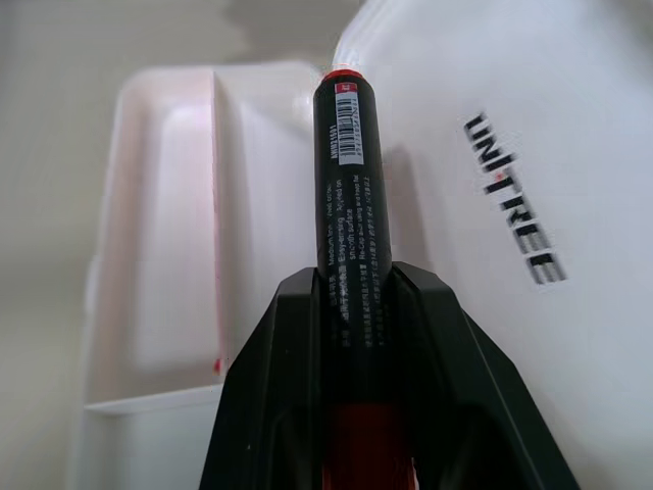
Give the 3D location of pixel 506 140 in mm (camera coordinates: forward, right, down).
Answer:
(108, 50, -28)

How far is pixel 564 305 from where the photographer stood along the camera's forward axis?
0.303 ft

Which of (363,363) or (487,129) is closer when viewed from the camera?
(363,363)

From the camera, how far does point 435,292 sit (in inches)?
2.96

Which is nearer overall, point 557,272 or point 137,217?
point 557,272

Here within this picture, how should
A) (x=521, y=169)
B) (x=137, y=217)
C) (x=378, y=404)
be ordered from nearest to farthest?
(x=378, y=404) → (x=521, y=169) → (x=137, y=217)

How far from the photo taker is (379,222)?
94 mm

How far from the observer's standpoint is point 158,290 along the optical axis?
0.152 meters

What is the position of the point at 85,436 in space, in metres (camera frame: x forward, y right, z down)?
(0.123, -0.073, 0.060)

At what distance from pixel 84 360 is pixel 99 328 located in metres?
0.012

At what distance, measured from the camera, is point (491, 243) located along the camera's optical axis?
0.109 meters

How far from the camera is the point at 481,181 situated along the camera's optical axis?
11.3 centimetres

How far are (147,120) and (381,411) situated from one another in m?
0.169

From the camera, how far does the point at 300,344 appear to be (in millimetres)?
63

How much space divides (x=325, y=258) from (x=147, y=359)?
0.284 ft

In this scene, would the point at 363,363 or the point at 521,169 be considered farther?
the point at 521,169

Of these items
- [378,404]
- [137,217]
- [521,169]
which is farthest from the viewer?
[137,217]

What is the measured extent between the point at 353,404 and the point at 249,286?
0.082 metres

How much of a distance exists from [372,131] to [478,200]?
3.6 cm

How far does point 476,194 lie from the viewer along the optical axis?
11.4 cm

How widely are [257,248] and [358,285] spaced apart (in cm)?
8.2

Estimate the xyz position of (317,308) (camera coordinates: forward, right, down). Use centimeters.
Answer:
(7.2, -0.1, 1.2)

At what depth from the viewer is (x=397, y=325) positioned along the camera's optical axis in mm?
80
